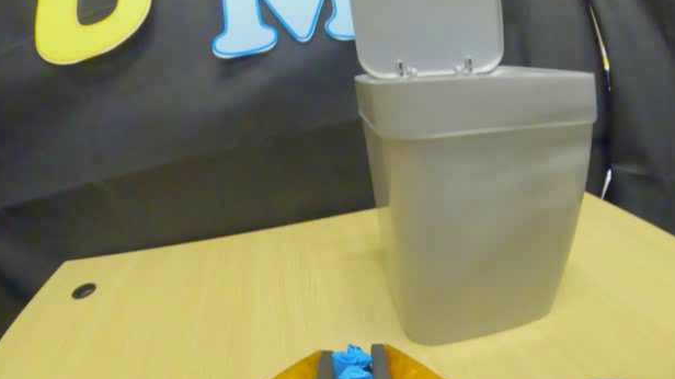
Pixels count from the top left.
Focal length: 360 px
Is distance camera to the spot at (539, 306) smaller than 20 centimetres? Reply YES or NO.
NO
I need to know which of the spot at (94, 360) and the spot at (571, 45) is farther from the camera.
the spot at (571, 45)
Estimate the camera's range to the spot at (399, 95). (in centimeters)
about 25.0 centimetres
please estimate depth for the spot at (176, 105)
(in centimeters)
about 61.4 centimetres
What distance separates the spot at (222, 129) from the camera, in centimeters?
about 64.5 centimetres
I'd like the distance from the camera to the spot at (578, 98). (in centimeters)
about 24.4 centimetres
